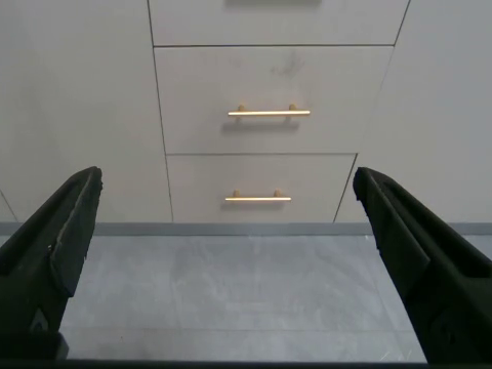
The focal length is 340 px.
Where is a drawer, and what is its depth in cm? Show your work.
Pixel: (308, 177)
Edges: (170, 188), (343, 188)
Span in pixels = 343 − 170 = 173 px
True span ≈ 41.4 cm
Depth = focal length × true span / span in pixels = 340 × 41.4 / 173 = 81.4 cm
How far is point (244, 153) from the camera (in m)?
0.725
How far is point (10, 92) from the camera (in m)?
0.628
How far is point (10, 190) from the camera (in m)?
0.807
